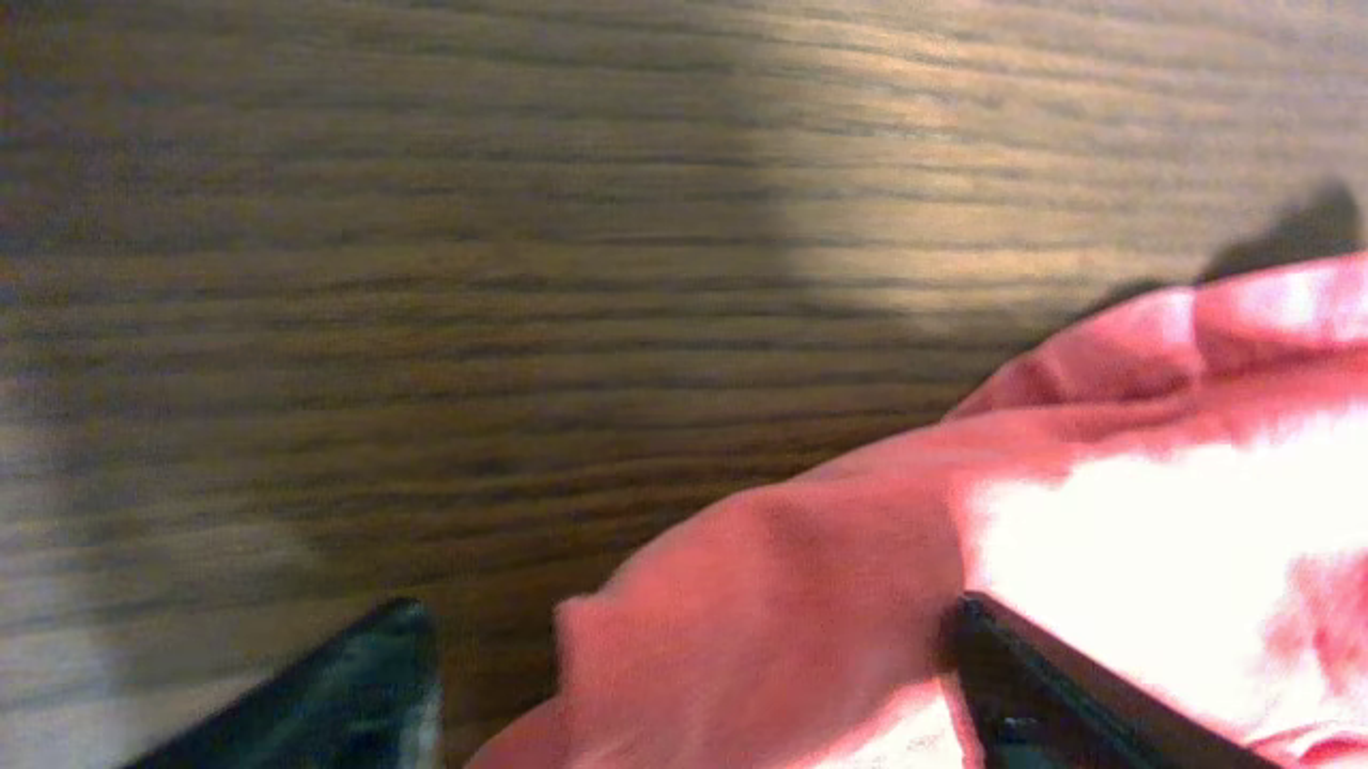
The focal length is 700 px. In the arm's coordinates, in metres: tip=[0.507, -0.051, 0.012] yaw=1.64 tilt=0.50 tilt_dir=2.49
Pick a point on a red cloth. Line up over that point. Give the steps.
Red cloth: at (791, 620)
Where the gripper would land: (682, 631)
Offset right in the picture ≈ 0.010 m
Offset up in the picture ≈ 0.005 m
Picture right, in the arm's axes = (cos(yaw), sin(yaw)) = (cos(1.64), sin(1.64)) = (-0.069, 0.998)
Picture up, in the arm's axes = (-sin(yaw), cos(yaw)) = (-0.998, -0.069)
Move = offset right * picture right + offset up * picture up = 0.010 * (-0.069, 0.998) + 0.005 * (-0.998, -0.069) = (-0.006, 0.010) m
Target = tip + move = (0.507, -0.051) + (-0.006, 0.010) = (0.501, -0.041) m
Distance to move = sqrt((-0.006)^2 + 0.010^2) = 0.012 m
Lined up before moving (within 0.02 m)? 0.012 < 0.02, so yes
